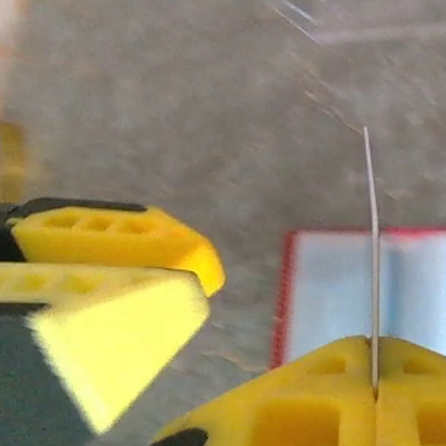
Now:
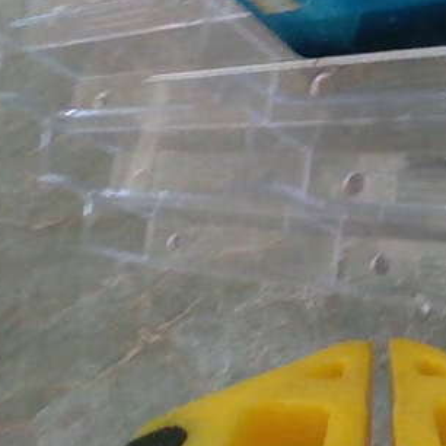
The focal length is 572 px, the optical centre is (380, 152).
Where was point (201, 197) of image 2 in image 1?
out of view
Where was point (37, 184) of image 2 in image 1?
out of view
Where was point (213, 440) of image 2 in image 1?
on the gripper
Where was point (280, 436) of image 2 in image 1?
on the gripper
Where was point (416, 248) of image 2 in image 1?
out of view
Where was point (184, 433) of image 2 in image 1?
on the gripper
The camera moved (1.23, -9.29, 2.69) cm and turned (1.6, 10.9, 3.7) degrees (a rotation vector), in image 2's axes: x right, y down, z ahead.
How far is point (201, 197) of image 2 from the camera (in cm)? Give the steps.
Match in image 1: out of view, so can't triangulate
Depth by eye ≈ 23.5 cm
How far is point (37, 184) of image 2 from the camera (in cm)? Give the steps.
Match in image 1: out of view, so can't triangulate
Depth by eye ≈ 29.8 cm
